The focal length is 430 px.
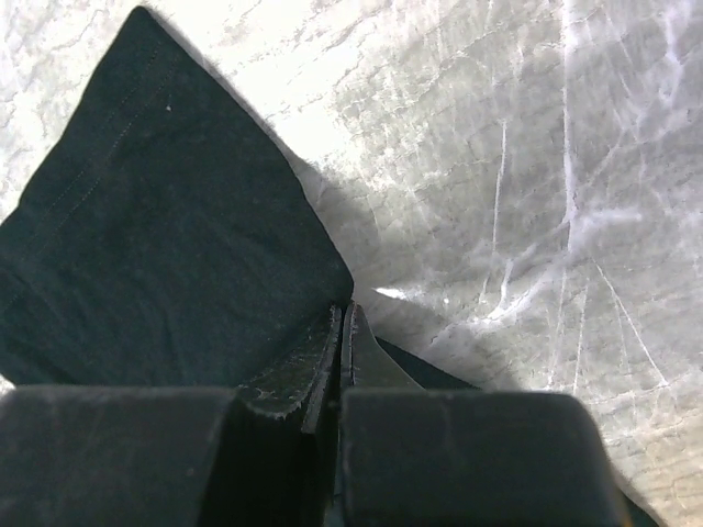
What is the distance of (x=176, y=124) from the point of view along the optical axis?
0.147m

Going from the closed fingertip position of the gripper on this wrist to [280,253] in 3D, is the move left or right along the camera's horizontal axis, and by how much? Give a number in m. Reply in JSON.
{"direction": "left", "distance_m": 0.024}

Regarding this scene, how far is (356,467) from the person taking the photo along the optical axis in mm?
30

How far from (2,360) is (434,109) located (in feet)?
0.739

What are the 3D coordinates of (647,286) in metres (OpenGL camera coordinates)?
(0.097, -0.008, -0.145)

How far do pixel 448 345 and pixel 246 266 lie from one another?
8.3 cm

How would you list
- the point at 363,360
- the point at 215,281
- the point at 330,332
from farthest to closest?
the point at 215,281 > the point at 330,332 > the point at 363,360

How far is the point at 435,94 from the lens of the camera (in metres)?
0.132

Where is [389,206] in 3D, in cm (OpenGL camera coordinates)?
(1.0, 1.9, -14.8)

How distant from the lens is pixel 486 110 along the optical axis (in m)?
0.132

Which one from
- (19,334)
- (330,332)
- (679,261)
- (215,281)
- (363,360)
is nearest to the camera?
(363,360)

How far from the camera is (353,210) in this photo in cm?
15.1

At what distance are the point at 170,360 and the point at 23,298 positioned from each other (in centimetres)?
7.1

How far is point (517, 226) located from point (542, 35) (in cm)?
5.7

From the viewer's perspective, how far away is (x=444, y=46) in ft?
0.416

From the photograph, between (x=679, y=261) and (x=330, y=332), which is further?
(x=679, y=261)

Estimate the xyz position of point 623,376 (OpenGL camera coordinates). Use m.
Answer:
(0.098, -0.043, -0.159)

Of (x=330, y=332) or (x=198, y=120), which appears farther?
(x=198, y=120)

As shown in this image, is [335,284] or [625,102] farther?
[335,284]

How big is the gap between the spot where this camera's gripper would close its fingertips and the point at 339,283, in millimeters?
14

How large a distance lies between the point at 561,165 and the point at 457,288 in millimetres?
53

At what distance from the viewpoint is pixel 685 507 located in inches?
7.04

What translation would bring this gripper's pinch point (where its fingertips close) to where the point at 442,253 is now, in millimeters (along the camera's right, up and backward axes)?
(34, 21, -3)

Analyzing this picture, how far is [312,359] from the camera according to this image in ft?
0.312

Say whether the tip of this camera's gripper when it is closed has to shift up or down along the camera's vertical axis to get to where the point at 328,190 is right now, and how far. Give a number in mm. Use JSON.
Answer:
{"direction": "up", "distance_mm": 43}

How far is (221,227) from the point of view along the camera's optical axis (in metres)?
0.159

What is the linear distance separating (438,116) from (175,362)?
14.7 cm
